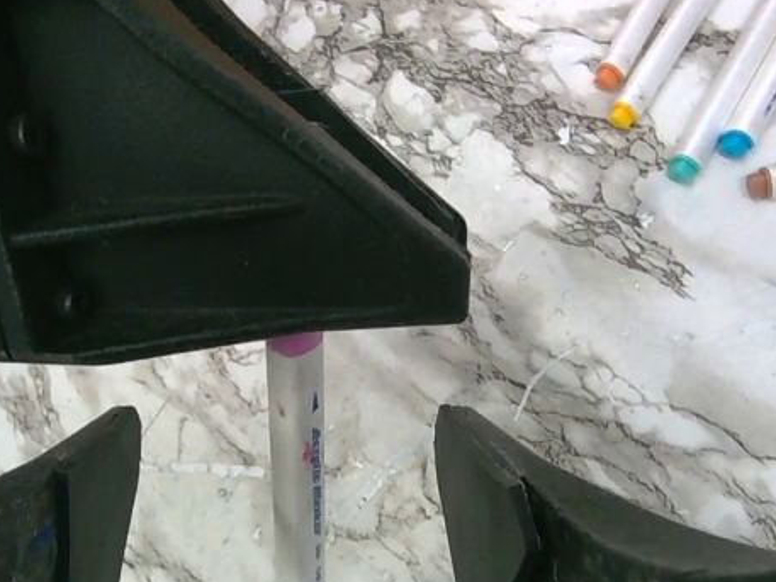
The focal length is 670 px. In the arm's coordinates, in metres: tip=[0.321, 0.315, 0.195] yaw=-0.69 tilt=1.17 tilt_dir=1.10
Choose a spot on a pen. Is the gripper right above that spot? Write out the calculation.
Pen: at (301, 537)
Going straight down, the gripper lands at: (480, 454)
Offset right in the picture ≈ -0.008 m
Offset up in the picture ≈ -0.027 m
Picture right, in the arm's axes = (cos(yaw), sin(yaw)) = (cos(-0.69), sin(-0.69)) = (0.771, -0.637)
Picture up, in the arm's axes = (-sin(yaw), cos(yaw)) = (0.637, 0.771)
Move = offset right * picture right + offset up * picture up = -0.008 * (0.771, -0.637) + (-0.027) * (0.637, 0.771) = (-0.023, -0.016) m
Target = tip + move = (0.321, 0.315) + (-0.023, -0.016) = (0.298, 0.299) m
Distance to move = sqrt((-0.023)^2 + (-0.016)^2) = 0.028 m
Lined up (within 0.02 m)? 0.028 >= 0.02, so no
